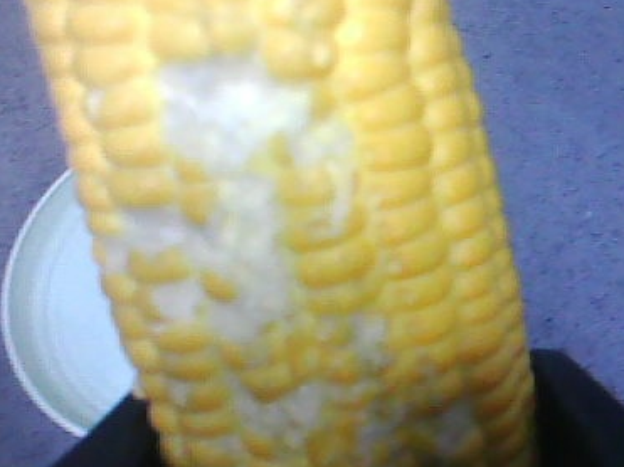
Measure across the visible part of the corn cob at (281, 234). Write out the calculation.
True size ≈ 4.9 cm
Opposite edges: (103, 283), (496, 176)
Apparent size = sqrt((496 - 103)^2 + (283 - 176)^2) = 407 px
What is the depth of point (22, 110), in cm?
52.9
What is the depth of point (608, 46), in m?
0.54
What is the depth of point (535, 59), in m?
0.54
